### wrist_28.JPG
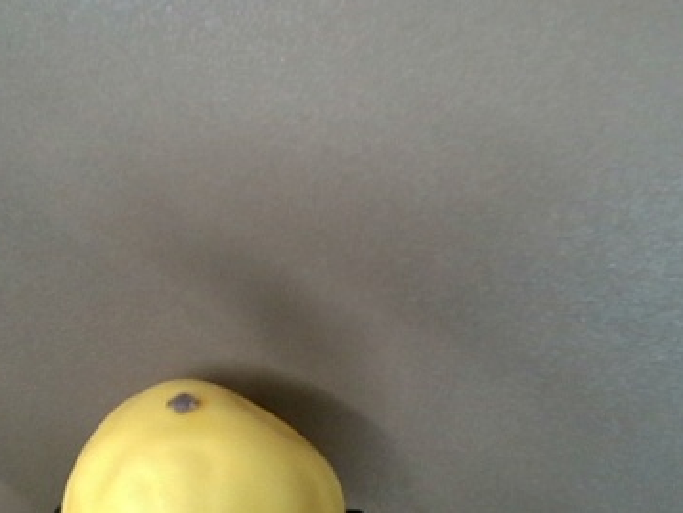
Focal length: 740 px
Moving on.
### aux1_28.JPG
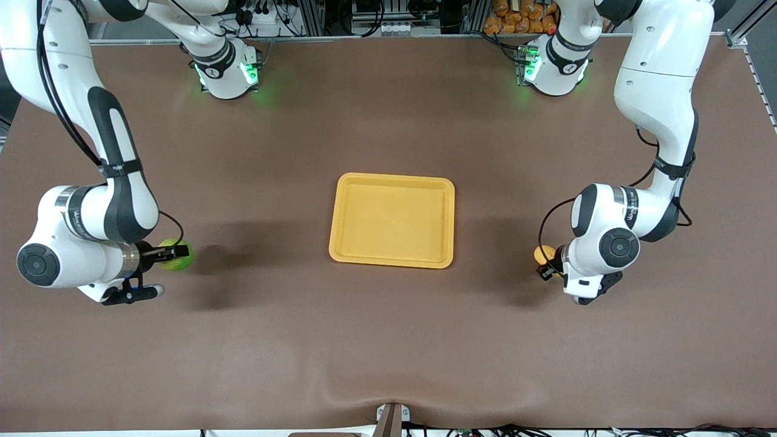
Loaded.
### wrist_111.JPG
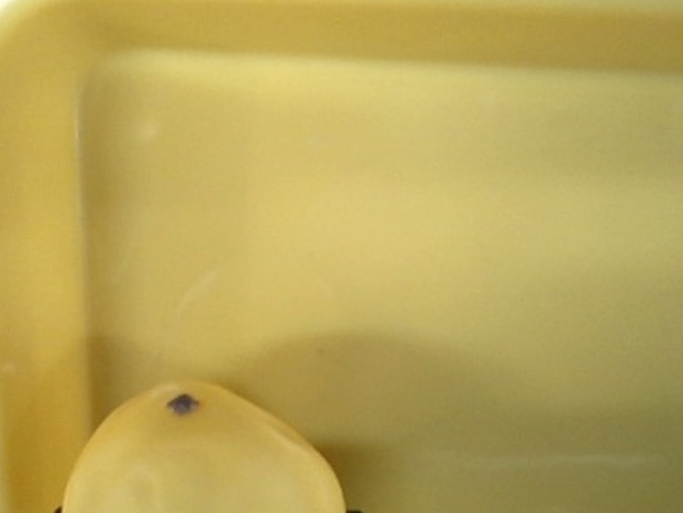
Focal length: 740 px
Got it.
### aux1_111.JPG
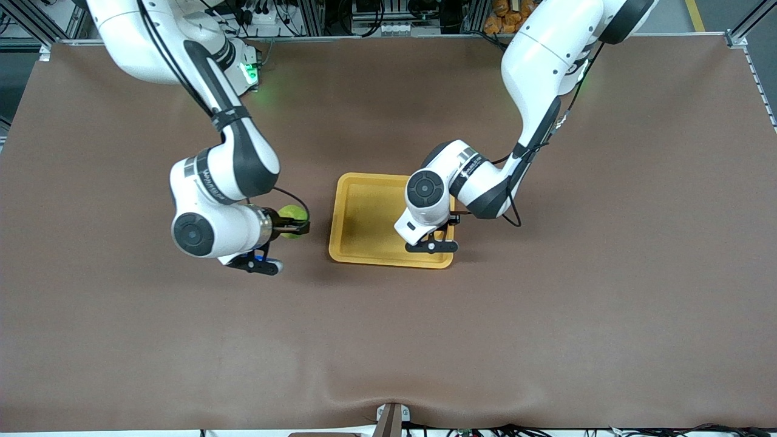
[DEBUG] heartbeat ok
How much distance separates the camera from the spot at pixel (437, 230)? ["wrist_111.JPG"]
It's about 16.4 cm away.
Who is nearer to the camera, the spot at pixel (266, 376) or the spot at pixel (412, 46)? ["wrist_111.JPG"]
That's the spot at pixel (412, 46).
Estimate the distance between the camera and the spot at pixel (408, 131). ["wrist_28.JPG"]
Close to 14.0 cm.
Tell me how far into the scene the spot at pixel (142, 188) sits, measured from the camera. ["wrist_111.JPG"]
16.3 cm from the camera.
